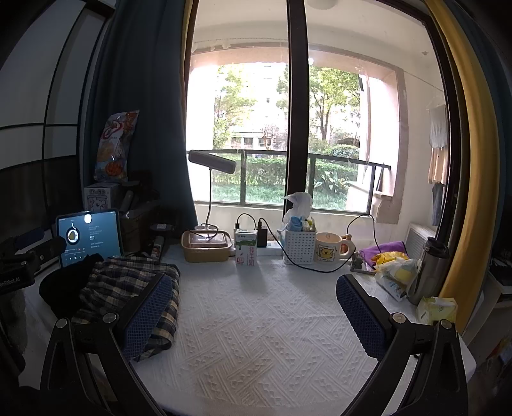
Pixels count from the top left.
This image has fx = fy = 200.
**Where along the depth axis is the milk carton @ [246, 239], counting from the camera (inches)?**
Roughly 23.2 in

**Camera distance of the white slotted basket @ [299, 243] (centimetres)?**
Roughly 59.5 cm

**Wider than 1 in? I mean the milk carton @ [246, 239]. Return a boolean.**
True

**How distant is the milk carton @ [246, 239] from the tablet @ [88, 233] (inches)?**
Roughly 20.5 in

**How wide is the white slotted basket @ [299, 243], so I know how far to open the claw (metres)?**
Roughly 0.100 m

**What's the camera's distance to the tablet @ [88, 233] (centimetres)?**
Roughly 46.1 cm

